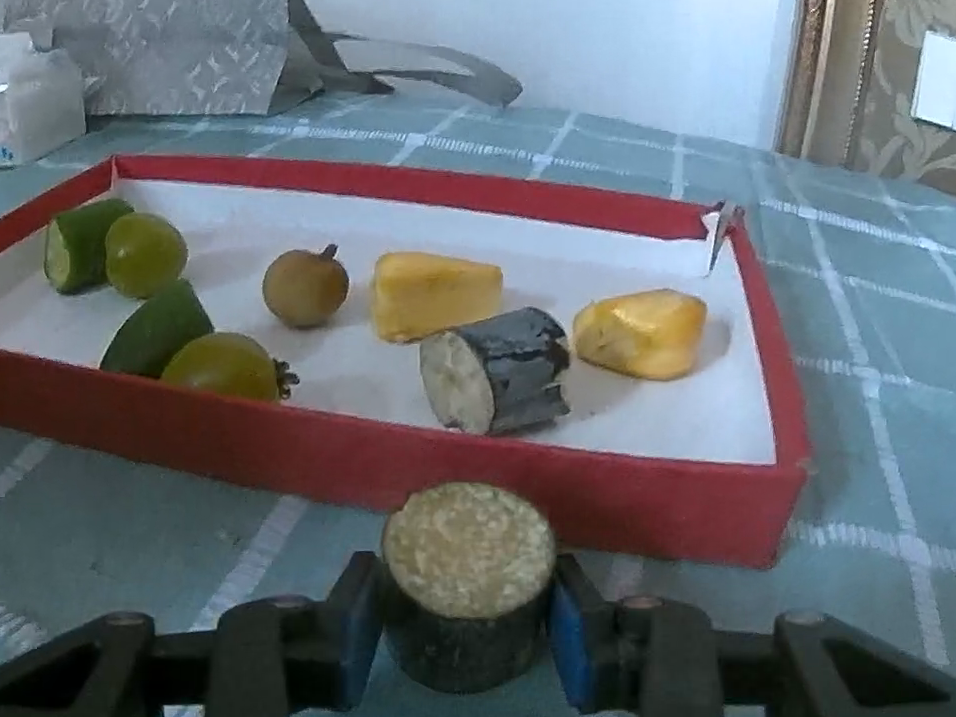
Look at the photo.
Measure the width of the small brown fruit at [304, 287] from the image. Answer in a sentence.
Edge to edge, the small brown fruit at [304, 287] spans 3.1 cm.
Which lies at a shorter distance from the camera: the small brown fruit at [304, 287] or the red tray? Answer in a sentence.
Between the small brown fruit at [304, 287] and the red tray, the one that comes first in depth is the red tray.
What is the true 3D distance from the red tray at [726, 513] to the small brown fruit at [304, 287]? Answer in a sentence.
Going straight from the red tray at [726, 513] to the small brown fruit at [304, 287] covers 16.5 cm.
